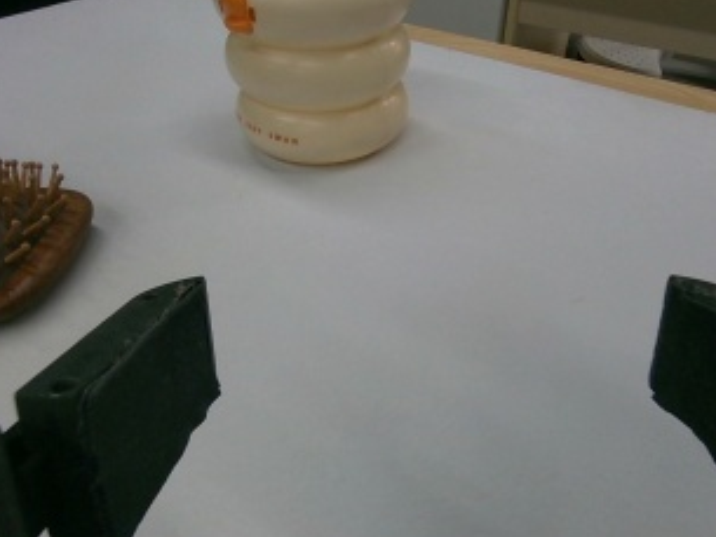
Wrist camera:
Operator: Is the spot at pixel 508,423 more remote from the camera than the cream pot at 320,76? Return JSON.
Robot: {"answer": false}
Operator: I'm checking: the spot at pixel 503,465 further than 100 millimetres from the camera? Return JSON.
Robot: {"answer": true}
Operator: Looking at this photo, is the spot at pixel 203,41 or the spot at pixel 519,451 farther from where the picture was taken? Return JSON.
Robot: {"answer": "spot at pixel 203,41"}
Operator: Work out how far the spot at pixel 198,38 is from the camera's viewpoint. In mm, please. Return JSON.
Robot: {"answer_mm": 459}
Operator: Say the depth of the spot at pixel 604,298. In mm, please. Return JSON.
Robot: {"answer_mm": 206}
